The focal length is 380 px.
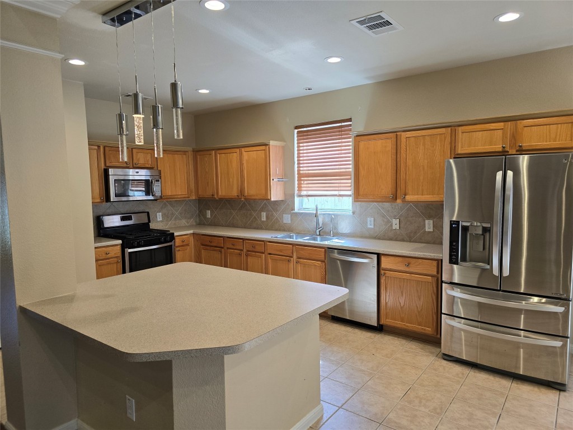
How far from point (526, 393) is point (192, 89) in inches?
166

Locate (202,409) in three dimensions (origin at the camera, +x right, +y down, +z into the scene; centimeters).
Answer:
(-40, 93, 181)

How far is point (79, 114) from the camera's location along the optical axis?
3.92 metres

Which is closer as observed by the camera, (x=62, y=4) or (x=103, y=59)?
(x=62, y=4)

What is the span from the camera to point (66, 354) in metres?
2.29

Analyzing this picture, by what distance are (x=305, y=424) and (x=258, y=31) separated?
2.66 metres

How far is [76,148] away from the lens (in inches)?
154

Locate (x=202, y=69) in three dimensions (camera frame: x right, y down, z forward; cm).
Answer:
(-79, -137, 354)

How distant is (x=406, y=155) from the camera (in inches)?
145

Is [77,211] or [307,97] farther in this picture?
[307,97]

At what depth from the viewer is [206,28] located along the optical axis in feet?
8.61

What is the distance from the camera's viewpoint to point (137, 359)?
1496 millimetres

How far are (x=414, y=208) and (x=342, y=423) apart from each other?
7.68 ft

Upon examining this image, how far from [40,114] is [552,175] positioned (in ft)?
11.0

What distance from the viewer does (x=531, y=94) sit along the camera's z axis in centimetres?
327

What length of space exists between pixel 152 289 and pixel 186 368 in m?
0.81

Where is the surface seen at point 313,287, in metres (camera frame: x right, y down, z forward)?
(0.17, 0.46, 2.38)

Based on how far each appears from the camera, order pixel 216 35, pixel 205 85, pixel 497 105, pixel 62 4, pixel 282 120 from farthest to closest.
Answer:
1. pixel 282 120
2. pixel 205 85
3. pixel 497 105
4. pixel 216 35
5. pixel 62 4

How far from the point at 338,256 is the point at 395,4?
2.41m

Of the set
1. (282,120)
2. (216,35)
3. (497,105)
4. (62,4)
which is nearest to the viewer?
(62,4)

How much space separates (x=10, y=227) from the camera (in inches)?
80.7

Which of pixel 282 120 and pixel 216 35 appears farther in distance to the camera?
pixel 282 120

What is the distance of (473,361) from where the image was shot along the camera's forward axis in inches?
122
